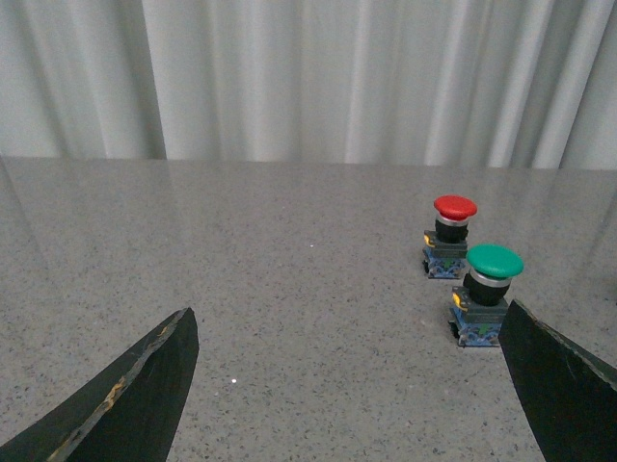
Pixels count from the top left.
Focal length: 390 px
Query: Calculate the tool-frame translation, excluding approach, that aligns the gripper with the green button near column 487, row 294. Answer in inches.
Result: 4.6 right, 4.1 down
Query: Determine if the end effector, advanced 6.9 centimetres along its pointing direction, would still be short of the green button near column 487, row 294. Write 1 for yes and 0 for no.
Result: 1
